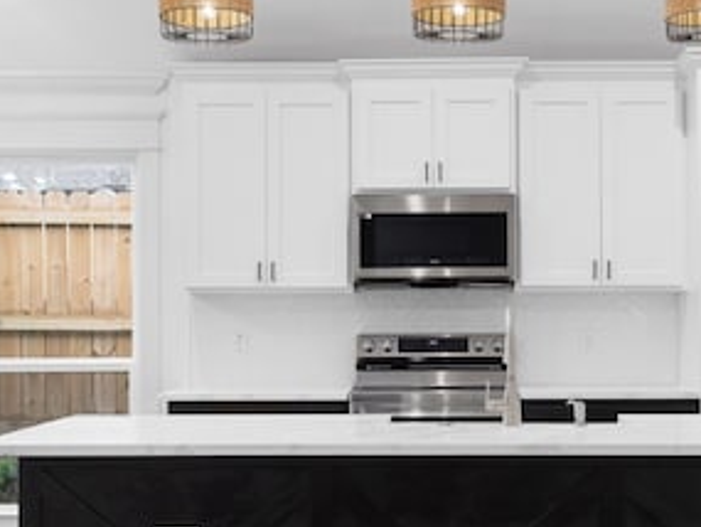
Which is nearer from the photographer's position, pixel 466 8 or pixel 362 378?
pixel 466 8

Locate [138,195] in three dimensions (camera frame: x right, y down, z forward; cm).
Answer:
(-102, -32, 661)

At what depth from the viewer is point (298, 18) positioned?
6.21 m

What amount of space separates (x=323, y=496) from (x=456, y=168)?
2.73 metres

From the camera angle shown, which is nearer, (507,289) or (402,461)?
(402,461)

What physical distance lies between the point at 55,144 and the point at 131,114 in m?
0.40

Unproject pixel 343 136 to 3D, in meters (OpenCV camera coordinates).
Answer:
(-0.03, -0.57, 6.11)

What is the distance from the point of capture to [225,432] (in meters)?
3.73

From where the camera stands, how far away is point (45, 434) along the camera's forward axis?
12.3ft

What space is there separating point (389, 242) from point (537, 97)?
94 cm

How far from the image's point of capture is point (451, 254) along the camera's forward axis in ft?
19.6

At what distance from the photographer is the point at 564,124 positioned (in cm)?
604

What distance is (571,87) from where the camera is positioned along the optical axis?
6.04 meters

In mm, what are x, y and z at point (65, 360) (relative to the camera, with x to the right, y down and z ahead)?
(-1395, 480, 6728)

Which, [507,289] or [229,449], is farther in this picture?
[507,289]

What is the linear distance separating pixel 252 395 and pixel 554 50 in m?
2.14

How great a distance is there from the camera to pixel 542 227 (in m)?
6.04

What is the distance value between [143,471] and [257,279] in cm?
262

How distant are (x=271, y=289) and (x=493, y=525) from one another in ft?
9.20

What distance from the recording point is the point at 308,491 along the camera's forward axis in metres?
3.55

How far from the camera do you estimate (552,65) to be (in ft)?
19.7
